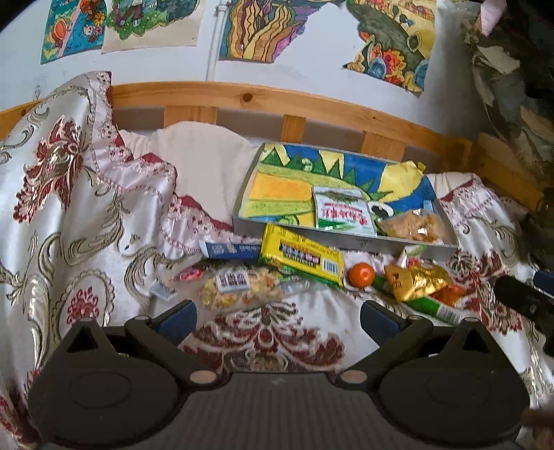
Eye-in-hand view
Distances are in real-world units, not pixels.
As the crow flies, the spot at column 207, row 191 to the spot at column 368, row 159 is 0.336 metres.
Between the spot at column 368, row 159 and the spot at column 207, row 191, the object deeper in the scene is the spot at column 368, row 159.
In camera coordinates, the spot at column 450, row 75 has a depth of 0.483 metres.
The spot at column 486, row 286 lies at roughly 0.291 metres from the camera.
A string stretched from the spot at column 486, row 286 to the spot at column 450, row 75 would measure 0.589 metres.
